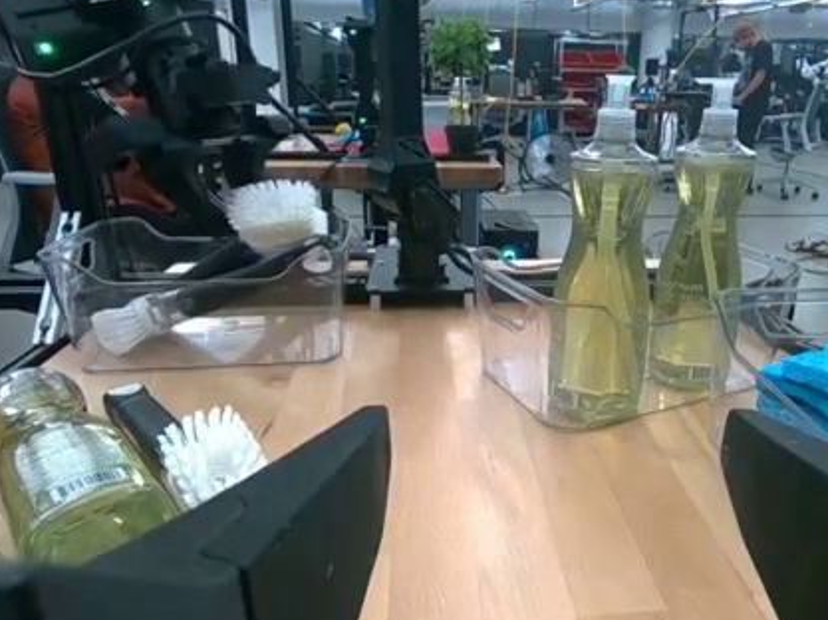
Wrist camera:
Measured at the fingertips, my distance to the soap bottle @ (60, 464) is 0.31 metres.
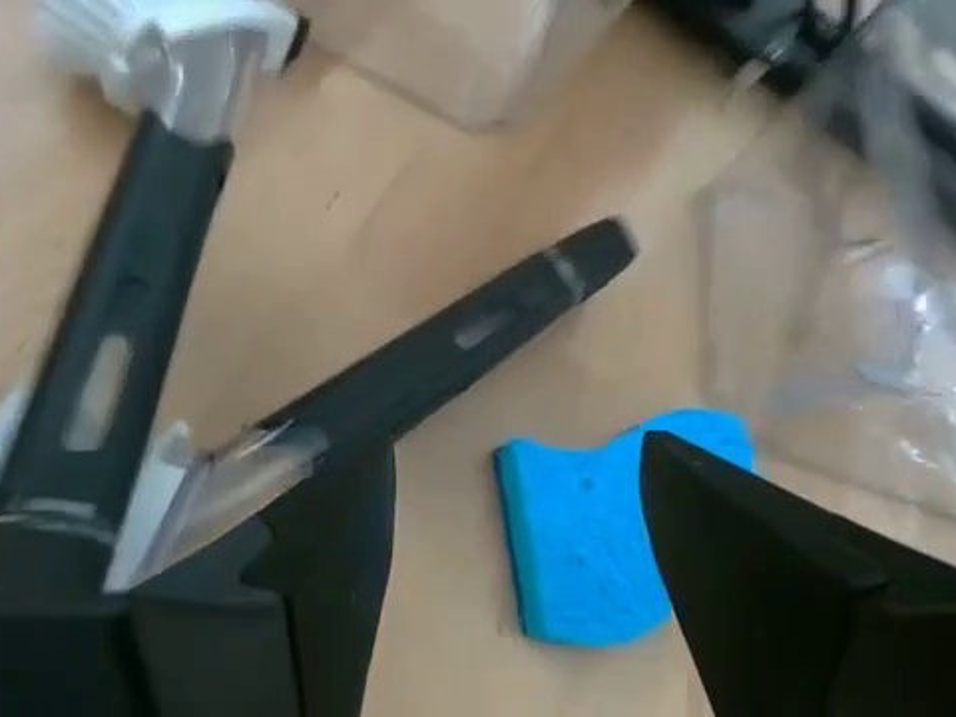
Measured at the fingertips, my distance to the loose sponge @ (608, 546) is 0.13 metres.
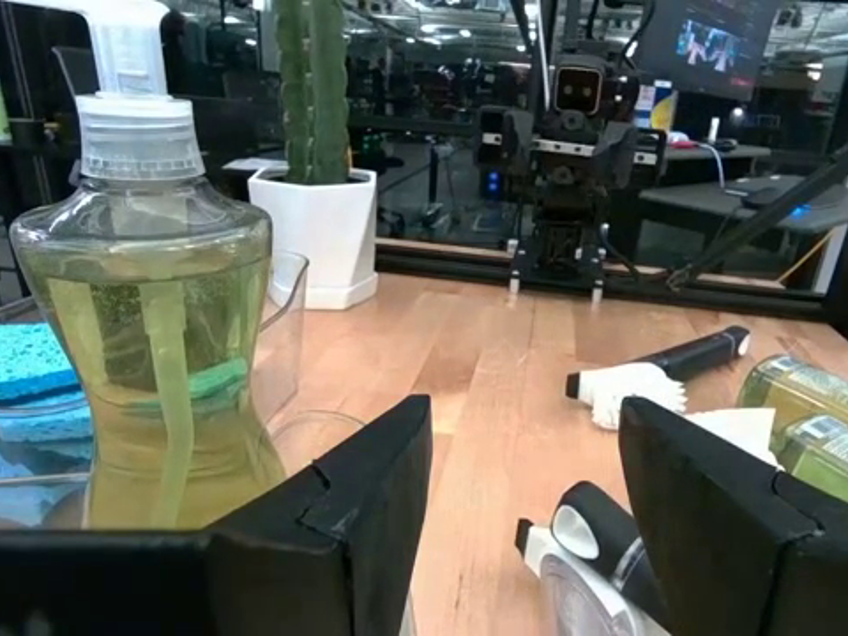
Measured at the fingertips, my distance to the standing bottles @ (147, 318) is 0.10 metres.
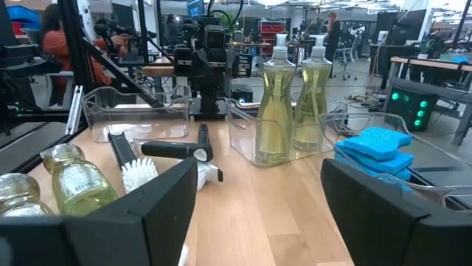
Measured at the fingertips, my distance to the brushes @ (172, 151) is 0.37 metres.
